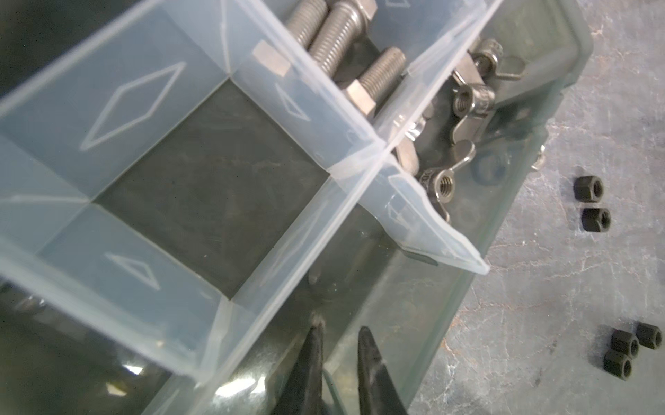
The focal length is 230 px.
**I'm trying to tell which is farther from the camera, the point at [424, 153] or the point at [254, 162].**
The point at [424, 153] is the more distant one.

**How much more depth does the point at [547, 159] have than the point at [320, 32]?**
Around 9.7 cm deeper.

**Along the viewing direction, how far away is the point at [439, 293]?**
15.2 cm or so.

